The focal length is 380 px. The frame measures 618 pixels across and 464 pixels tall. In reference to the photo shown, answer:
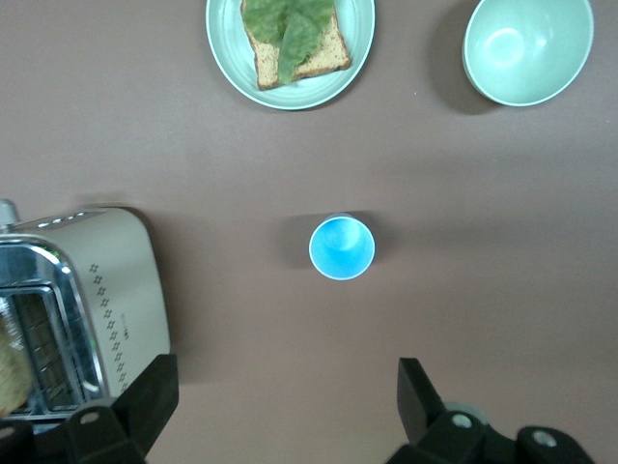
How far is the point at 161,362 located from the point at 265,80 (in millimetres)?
392

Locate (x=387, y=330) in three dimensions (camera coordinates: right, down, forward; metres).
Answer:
(0.112, 0.139, 0.556)

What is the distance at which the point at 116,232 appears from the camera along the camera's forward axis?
17.84 inches

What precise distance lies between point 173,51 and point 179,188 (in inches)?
6.81

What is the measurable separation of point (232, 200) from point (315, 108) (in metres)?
0.166

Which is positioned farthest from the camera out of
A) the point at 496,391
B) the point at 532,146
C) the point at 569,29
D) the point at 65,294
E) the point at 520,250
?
the point at 496,391

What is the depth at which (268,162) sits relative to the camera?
1.644 ft

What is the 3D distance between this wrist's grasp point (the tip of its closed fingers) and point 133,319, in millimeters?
360

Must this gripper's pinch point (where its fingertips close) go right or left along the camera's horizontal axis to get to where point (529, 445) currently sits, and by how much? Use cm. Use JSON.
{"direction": "right", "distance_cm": 6.5}

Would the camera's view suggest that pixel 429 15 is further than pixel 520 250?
No

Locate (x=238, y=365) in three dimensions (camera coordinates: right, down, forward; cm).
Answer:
(-11.4, 20.2, 58.1)

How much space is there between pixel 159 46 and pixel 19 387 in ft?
1.396

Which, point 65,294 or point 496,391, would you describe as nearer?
point 65,294

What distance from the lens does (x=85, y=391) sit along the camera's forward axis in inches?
15.81

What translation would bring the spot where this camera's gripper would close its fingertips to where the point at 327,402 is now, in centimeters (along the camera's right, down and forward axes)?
(3.5, 20.1, 42.6)

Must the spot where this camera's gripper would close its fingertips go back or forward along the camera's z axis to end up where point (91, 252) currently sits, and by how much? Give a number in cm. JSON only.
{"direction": "forward", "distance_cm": 23.3}

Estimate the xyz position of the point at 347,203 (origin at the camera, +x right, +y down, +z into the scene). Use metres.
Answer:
(0.048, -0.044, 0.511)

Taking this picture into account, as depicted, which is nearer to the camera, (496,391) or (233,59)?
(233,59)

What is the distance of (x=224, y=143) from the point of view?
497mm

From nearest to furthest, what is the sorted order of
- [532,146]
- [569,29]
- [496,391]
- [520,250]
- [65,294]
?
[65,294] → [569,29] → [532,146] → [520,250] → [496,391]

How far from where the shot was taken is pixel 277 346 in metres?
0.570

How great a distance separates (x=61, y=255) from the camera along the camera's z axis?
0.361 m

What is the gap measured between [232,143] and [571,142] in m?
0.441

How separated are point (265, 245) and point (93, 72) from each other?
0.316 m

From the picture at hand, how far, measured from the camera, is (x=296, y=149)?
495mm

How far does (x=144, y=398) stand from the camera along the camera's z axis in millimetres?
122

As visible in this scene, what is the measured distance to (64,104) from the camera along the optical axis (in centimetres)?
49.2
